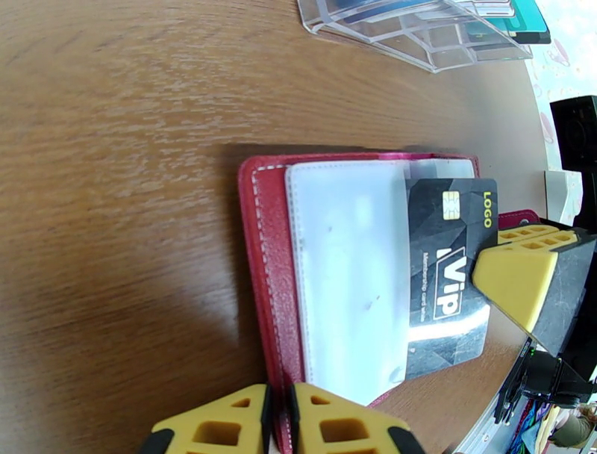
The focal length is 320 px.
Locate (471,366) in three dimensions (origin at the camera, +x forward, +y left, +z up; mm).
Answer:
(183, -136, -95)

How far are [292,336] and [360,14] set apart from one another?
10.7cm

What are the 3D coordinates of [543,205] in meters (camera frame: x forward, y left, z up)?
(0.337, -0.382, 0.044)

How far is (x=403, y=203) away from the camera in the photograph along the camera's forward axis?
0.328 ft

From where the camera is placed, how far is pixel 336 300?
9.1 centimetres

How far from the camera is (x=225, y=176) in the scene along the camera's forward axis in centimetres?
8.0

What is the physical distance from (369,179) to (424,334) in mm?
63

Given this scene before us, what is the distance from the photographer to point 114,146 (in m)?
0.064

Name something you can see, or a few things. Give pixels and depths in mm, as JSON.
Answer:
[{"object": "black card", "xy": [448, 276], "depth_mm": 105}]

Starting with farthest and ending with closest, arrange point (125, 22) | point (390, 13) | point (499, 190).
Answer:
point (499, 190) → point (390, 13) → point (125, 22)

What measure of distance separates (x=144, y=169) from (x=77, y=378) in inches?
2.20

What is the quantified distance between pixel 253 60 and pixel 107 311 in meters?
0.079

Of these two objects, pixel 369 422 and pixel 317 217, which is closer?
pixel 369 422

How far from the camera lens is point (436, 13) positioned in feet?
0.262

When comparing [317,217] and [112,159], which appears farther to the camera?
[317,217]

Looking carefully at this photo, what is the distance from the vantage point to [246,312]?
0.281 ft

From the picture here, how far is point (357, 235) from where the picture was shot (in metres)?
0.092

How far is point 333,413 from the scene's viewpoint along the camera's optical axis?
6.9 centimetres
